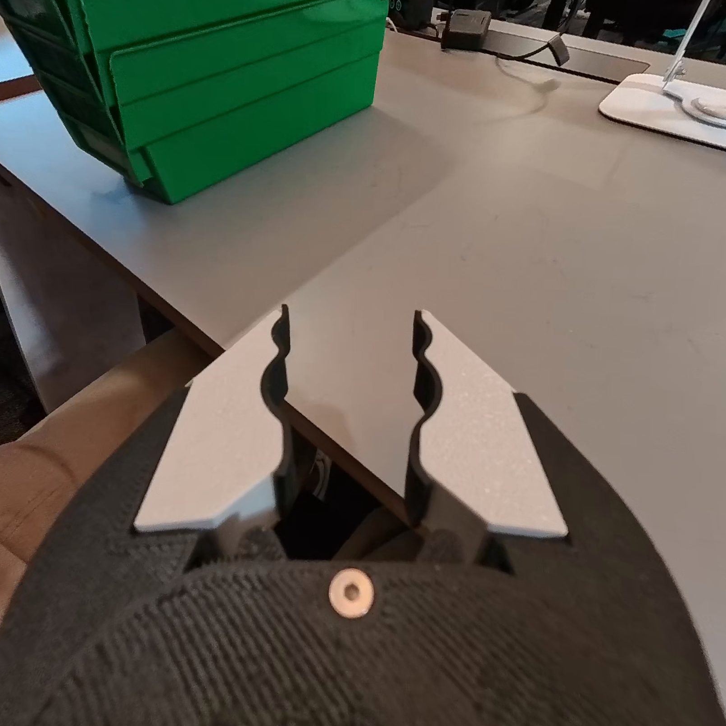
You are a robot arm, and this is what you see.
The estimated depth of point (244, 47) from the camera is 24.4 cm.
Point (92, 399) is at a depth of 29.8 cm.
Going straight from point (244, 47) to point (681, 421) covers 35.8 cm.
